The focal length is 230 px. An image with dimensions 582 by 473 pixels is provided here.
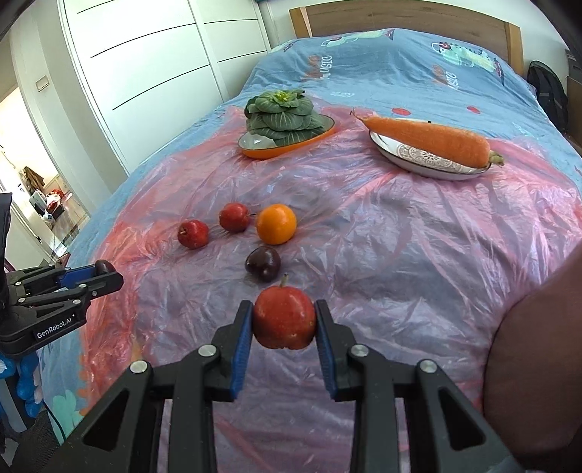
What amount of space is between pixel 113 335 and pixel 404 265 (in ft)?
0.944

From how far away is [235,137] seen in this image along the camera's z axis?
0.438 metres

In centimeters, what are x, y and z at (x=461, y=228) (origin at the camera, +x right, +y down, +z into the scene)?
(14.8, -0.8, 16.2)

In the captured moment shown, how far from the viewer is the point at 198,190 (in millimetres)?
310

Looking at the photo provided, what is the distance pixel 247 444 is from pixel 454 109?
69.0 centimetres

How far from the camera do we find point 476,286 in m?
0.133

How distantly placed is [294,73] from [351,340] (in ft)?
3.584

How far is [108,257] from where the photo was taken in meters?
0.257

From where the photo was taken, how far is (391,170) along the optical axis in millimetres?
256

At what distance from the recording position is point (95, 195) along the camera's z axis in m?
1.100

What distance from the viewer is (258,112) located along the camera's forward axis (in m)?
0.341

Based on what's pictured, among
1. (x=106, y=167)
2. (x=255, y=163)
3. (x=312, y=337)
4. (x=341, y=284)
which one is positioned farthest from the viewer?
(x=106, y=167)

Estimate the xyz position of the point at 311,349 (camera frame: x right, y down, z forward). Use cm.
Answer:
(1.4, 7.6, 14.3)

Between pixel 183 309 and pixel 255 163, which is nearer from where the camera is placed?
pixel 183 309

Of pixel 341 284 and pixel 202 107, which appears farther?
pixel 202 107

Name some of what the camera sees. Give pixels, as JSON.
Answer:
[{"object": "stem", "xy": [284, 280]}]

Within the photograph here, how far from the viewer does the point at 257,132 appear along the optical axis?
34.3cm

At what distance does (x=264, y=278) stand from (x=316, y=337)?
0.312 ft
